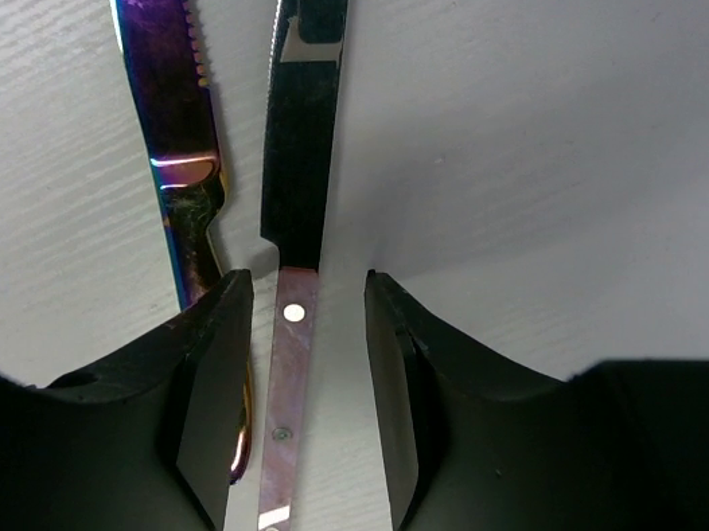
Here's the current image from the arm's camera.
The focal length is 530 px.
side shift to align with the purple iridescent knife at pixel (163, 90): left: 3.6 centimetres
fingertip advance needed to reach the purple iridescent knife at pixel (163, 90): 2.6 centimetres
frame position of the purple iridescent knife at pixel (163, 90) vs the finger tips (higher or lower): higher
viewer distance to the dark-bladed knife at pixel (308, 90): 13.2 centimetres
